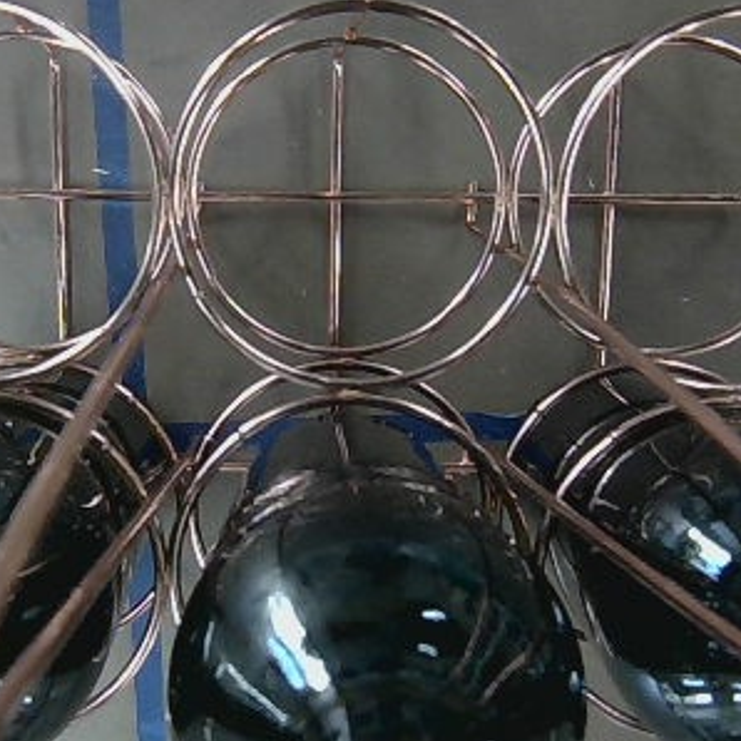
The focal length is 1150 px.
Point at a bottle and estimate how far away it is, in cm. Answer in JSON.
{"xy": [396, 722], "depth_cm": 15.7}
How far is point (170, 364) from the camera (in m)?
0.38
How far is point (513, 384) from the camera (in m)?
0.38
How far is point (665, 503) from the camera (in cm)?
23.6
